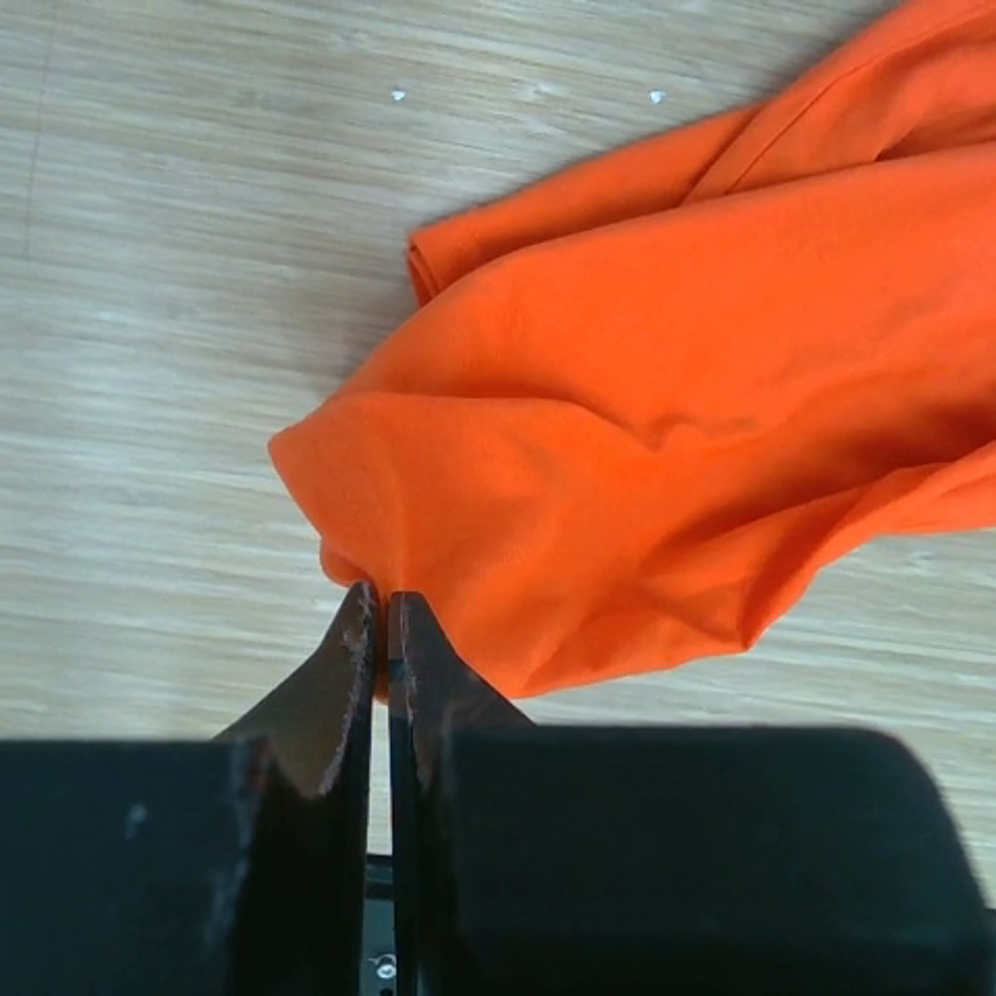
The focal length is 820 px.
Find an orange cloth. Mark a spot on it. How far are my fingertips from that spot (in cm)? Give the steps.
Where the fingertips would meet: pixel (388, 602), depth ≈ 14.9 cm
Orange cloth: pixel (762, 341), depth ≈ 27.3 cm
Ahead = object depth − fingertip depth = 27.3 − 14.9 = 12.4 cm
Right of the fingertips ≈ 12.3 cm
Down from the fingertips ≈ -7.3 cm
Total distance = √(ahead² + right² + down²) = √(12.4² + 12.3² + (-7.3)²) = 18.9 cm
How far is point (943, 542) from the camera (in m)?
0.31
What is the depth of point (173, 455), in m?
0.29
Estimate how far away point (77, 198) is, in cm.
25.8
